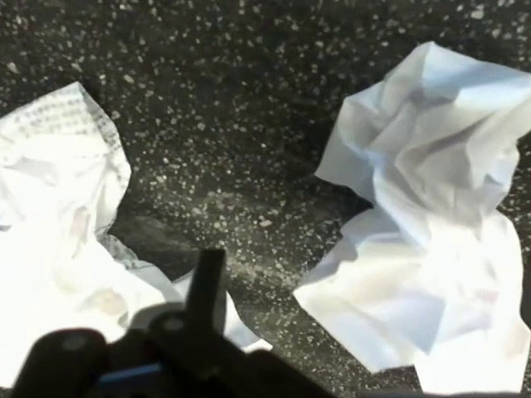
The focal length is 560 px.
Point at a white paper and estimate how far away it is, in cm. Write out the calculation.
Pixel: (411, 292)
Opposite edges: (403, 365), (460, 55)
Span in the image = √((460 − 403)² + (365 − 55)²) = 315 px
Physical span ≈ 10.7 cm
Distance = focal length × physical span / span in the image = 560 × 10.7 / 315 = 19.0 cm
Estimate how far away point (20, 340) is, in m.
0.240
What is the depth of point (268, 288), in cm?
27.3
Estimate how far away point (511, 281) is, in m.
0.187
